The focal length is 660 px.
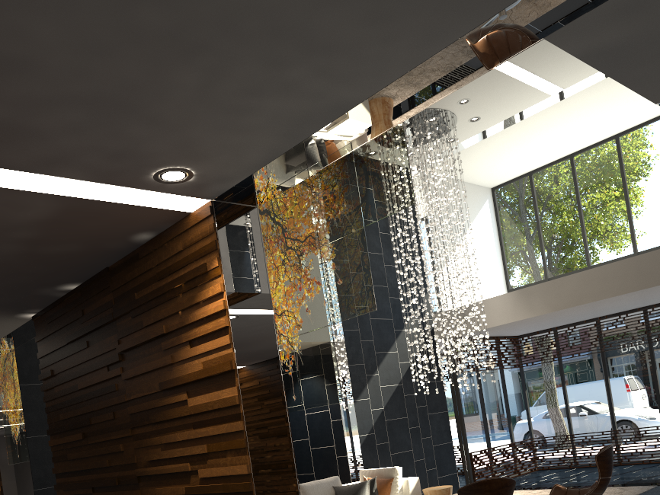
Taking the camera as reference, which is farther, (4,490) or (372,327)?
(372,327)

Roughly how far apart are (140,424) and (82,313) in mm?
1115

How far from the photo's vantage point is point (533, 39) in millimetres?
2688

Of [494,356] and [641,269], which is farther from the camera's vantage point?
[494,356]

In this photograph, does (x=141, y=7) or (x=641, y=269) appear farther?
(x=641, y=269)

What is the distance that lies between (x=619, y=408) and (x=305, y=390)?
9.08 m

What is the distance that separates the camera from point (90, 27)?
7.29 ft

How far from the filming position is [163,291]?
4002mm

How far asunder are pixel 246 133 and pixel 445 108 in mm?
7952

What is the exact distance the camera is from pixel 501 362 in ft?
42.0

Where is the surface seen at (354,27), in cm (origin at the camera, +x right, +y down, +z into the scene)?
(8, -71, 244)

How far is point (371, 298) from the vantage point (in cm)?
447

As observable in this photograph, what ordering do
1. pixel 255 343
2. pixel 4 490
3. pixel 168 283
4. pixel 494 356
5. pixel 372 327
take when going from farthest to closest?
pixel 494 356
pixel 372 327
pixel 4 490
pixel 168 283
pixel 255 343

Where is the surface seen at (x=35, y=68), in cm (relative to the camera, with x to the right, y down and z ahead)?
(-97, -57, 237)

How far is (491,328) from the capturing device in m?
11.5

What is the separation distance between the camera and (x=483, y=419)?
475 inches

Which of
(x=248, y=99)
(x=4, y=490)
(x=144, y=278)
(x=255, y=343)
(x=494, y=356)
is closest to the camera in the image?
(x=248, y=99)

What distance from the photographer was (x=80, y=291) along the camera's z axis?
493cm

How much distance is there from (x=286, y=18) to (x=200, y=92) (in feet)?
1.65

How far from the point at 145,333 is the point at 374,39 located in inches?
95.2

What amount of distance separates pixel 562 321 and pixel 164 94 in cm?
1083

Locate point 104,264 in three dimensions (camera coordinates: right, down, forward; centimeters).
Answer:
(-151, 12, 453)

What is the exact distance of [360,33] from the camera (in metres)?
2.47
